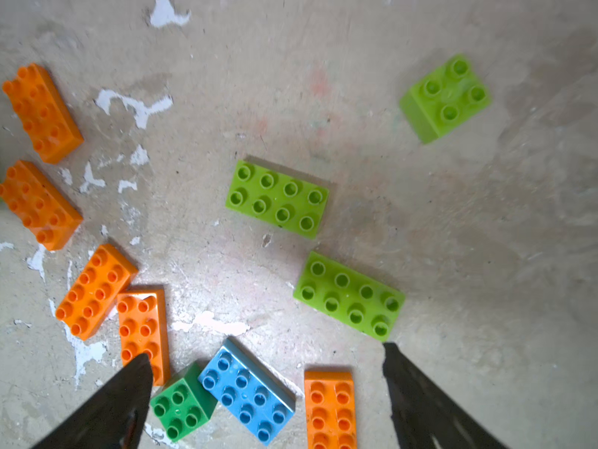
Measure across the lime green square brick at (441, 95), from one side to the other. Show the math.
Physical size ≈ 3.2 cm
Edge pixels: (427, 75), (460, 124)
Size in the image = √((460 − 427)² + (124 − 75)²) = 59 px
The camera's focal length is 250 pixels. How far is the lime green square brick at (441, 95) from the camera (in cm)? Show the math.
Distance = focal length × physical size / size in the image = 250 × 3.2 / 59 = 13.6 cm
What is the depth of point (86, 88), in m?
0.193
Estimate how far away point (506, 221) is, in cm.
15.6
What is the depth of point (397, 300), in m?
0.153
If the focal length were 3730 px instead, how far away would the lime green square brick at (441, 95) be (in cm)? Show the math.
Distance = focal length × physical size / size in the image = 3730 × 3.2 / 59 = 202.3 cm
